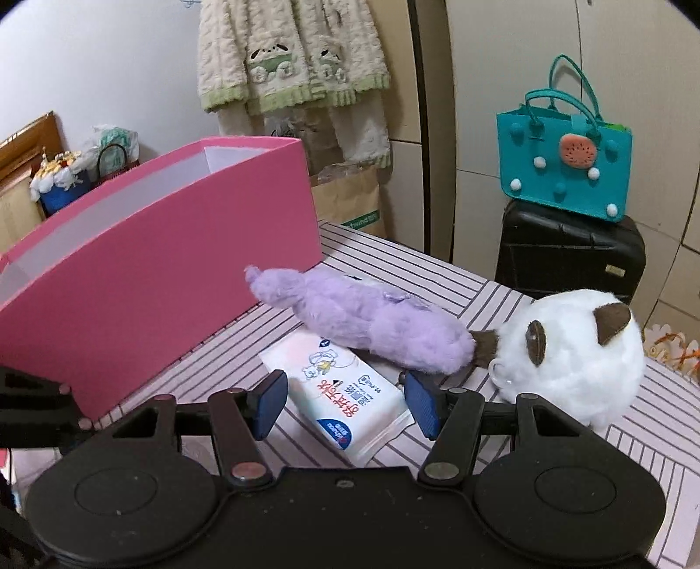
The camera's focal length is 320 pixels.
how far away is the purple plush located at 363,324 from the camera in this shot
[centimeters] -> The camera is 15.7 cm from the purple plush located at 363,324.
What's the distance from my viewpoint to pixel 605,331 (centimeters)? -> That's 10.3 cm.
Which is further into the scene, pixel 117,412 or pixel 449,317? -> Pixel 117,412.
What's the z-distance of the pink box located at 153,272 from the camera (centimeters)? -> Looks like 17.7 cm.
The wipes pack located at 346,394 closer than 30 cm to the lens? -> Yes.
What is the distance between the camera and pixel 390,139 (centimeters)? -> Approximately 106.5 cm.
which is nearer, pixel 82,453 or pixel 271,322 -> Looks like pixel 82,453.
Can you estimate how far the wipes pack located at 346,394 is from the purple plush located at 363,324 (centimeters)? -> About 3.6 cm apart.
